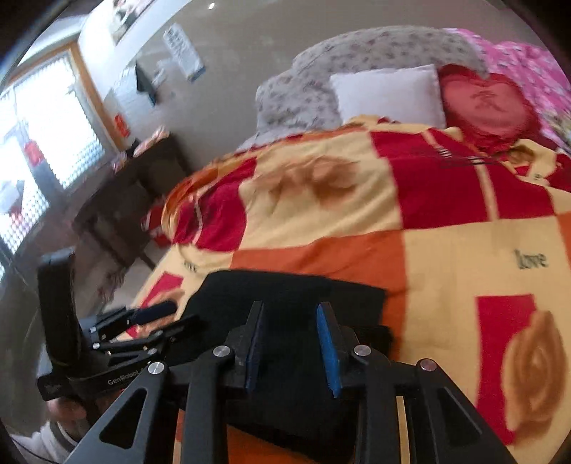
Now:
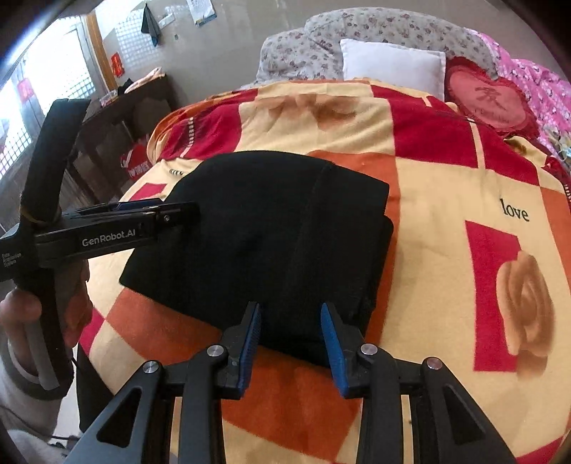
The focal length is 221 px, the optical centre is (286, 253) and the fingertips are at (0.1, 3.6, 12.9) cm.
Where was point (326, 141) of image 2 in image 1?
[329, 223]
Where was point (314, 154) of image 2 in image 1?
[319, 245]
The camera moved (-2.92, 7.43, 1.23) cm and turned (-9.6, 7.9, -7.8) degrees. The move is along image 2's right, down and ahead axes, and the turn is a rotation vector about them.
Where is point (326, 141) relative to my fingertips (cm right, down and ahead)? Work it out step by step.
Same point in image 1: (329, 223)
Lens distortion: too large to triangulate
Depth by eye ~ 28.2 cm
Right of the camera ~ 5.6 cm
Down from the camera ~ -15.8 cm
From the fingertips = (right, down, depth) - fingertips = (5.6, -15.8, 28.2) - (0.1, 3.6, 12.9) = (5.5, -19.4, 15.3) cm
Would closing now pinch that exact spot? no
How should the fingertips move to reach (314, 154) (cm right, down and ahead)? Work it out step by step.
Same point in image 1: (319, 245)
Lens distortion: too large to triangulate
Depth by eye ~ 27.2 cm
Right of the camera ~ 3.6 cm
Down from the camera ~ -13.2 cm
From the fingertips = (right, down, depth) - fingertips = (3.6, -13.2, 27.2) - (0.1, 3.6, 12.9) = (3.5, -16.8, 14.3) cm
Would closing now pinch that exact spot? no
